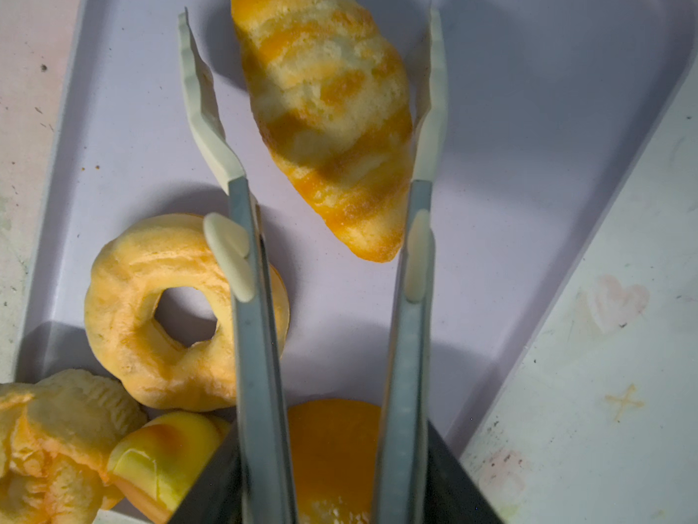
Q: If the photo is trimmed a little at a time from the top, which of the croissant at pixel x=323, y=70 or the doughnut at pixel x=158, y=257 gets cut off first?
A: the croissant
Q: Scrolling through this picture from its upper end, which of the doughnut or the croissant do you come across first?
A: the croissant
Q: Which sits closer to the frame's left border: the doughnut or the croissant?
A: the doughnut
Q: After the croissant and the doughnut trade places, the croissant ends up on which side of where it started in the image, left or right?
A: left
